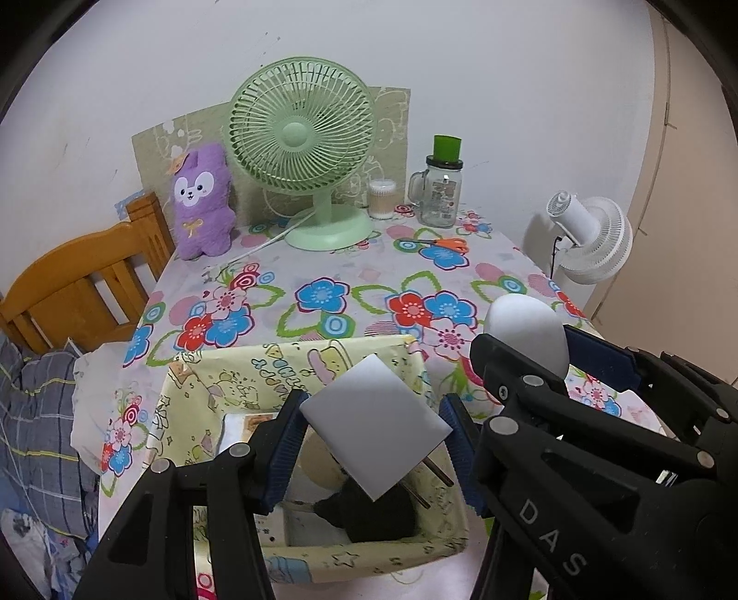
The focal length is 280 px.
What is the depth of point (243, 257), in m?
0.468
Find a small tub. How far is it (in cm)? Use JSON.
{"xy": [382, 198], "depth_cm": 53.6}
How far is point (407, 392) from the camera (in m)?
0.103
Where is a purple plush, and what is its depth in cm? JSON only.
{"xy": [201, 200], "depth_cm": 41.1}
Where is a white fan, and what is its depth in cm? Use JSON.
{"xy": [590, 240], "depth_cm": 59.7}
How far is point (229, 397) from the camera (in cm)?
22.4
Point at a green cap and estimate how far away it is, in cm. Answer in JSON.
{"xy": [447, 148], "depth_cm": 43.3}
